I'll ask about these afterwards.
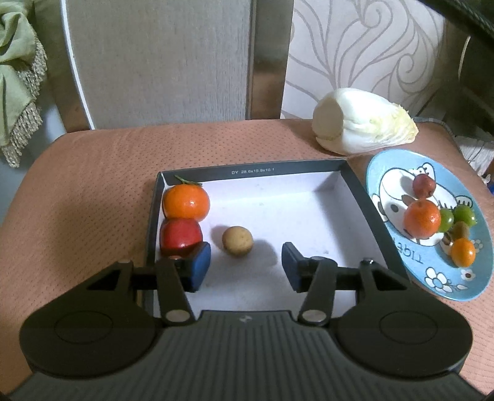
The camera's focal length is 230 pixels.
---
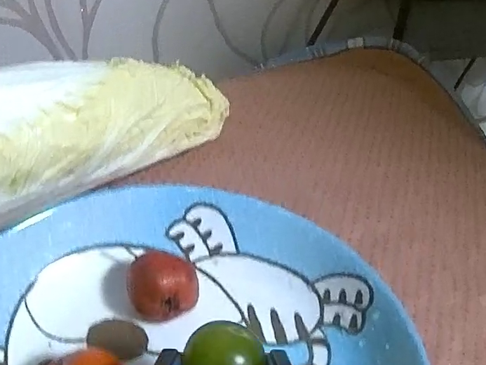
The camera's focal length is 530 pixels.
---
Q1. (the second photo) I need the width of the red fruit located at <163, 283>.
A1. Somewhere near 30 millimetres.

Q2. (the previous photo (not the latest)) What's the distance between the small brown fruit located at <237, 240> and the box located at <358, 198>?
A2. Roughly 109 millimetres.

